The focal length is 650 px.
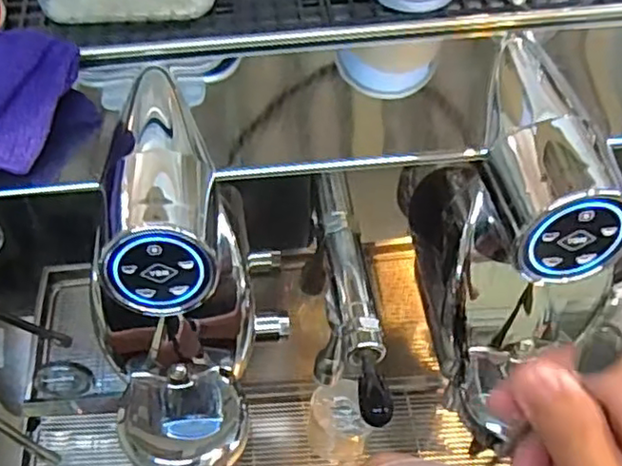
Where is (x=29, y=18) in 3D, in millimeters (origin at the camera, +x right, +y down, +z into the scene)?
(-200, -150, 456)

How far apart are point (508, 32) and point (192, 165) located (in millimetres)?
227

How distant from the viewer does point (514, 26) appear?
47.1cm

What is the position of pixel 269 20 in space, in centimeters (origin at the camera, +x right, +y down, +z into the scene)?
(-3.3, -14.6, 47.7)

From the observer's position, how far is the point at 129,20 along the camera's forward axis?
46.1cm

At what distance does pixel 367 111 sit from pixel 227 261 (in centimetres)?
59.2

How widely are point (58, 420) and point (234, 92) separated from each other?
0.579 metres

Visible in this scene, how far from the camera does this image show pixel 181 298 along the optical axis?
37.9 cm

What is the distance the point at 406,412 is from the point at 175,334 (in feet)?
0.954

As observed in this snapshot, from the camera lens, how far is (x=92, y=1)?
44.6 cm

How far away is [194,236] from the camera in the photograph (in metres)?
0.368

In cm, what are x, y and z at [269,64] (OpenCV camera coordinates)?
(-7.0, -24.9, 102.1)

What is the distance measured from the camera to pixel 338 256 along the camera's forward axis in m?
0.438

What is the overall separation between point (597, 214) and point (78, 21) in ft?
1.152

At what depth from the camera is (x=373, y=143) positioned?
97.7 cm

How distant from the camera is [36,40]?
38.6 centimetres

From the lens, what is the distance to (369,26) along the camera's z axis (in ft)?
1.575
